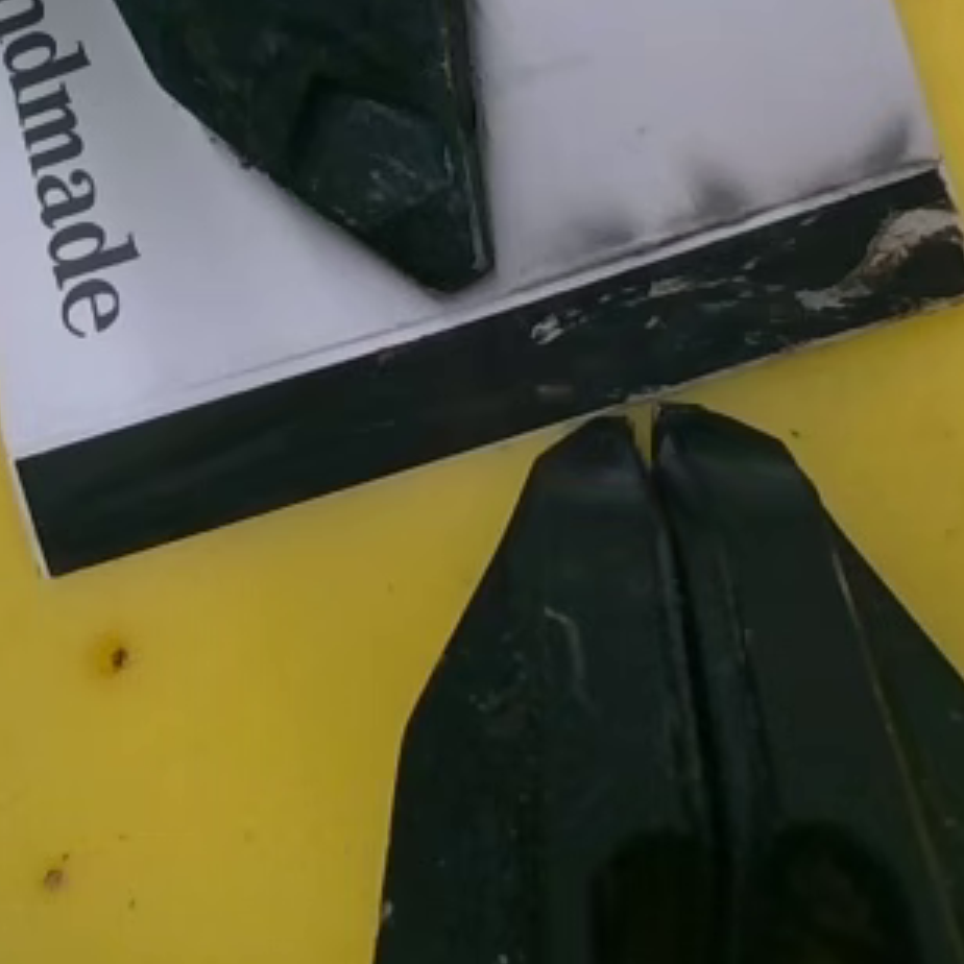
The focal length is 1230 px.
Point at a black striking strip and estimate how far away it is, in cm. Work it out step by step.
Pixel: (868, 258)
Opposite edges: (36, 522), (958, 229)
Span in pixels = sqrt((958 - 36)^2 + (522 - 229)^2) = 967 px
Real span ≈ 8.3 cm
Distance = focal length * real span / span in pixels = 1230 * 8.3 / 967 = 10.6 cm
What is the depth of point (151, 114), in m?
0.109
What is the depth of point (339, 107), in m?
0.102
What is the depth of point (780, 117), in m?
0.103
